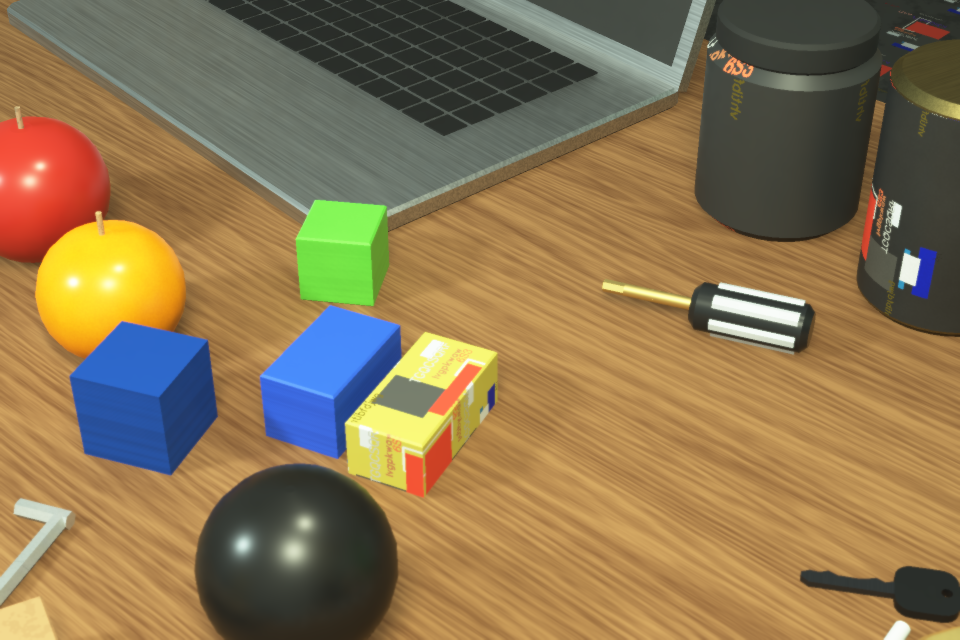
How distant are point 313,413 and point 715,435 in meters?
0.160

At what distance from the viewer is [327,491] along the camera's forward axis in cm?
48.6

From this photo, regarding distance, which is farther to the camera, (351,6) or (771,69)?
(351,6)

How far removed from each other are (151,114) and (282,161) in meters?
0.099

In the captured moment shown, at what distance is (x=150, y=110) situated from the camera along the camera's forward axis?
2.689ft

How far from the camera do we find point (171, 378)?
1.895 ft

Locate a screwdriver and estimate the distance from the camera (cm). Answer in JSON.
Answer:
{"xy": [736, 313], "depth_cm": 64.8}

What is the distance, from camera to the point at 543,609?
532 millimetres

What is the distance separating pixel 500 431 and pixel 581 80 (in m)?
0.293

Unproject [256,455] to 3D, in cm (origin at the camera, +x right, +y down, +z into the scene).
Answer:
(-8.8, 5.3, 60.0)

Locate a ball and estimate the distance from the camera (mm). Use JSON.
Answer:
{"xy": [296, 558], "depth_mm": 471}

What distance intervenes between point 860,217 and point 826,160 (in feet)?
0.198

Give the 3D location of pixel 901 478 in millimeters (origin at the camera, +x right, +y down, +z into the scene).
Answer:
(163, 61, 589)

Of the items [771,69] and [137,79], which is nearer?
[771,69]

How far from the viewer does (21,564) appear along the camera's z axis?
21.34 inches

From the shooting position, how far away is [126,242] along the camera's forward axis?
0.625 meters

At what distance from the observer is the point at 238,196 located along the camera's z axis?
2.503ft

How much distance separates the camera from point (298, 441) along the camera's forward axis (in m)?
0.602

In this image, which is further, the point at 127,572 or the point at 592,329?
the point at 592,329
